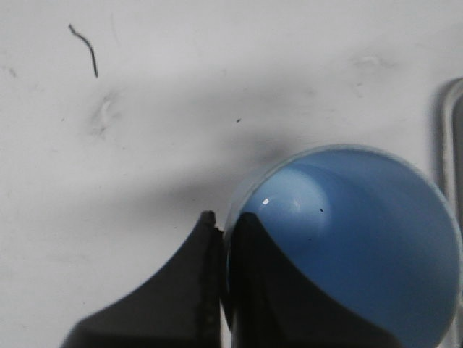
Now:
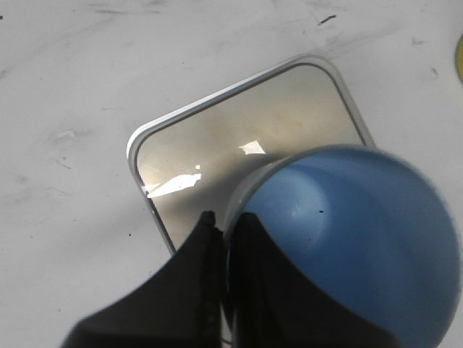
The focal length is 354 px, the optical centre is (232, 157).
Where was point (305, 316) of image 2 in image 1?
on the gripper
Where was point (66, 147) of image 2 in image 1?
[364, 75]
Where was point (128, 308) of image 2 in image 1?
on the gripper
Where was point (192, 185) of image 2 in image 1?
out of view
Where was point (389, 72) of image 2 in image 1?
out of view
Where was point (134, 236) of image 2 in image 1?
hidden
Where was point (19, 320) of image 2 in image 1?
hidden
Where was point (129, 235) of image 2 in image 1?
hidden
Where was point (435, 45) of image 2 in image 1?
out of view
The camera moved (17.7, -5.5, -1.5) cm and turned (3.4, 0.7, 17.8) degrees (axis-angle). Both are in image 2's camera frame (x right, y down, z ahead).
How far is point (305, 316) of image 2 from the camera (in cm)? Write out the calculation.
In image 1: it moves with the camera, so can't triangulate
Estimated depth ≈ 6.5 cm
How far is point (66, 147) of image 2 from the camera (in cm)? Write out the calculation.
In image 1: (364, 75)
Lens distortion: small
With the camera's turn undone = (364, 75) rotated by (-3.4, -0.7, -17.8) degrees = (330, 62)
Disparity in x = 330 − 66 = 264 px
Pixels from centre = 330 − 232 = 98 px
Depth = (focal length × move right − pixels from centre × move ahead) ÷ disparity = (354 × 17.7 − 98 × (-1.5)) ÷ 264 = (6265.8 − (-147)) ÷ 264 = 6412.8 ÷ 264 = 24.3 cm
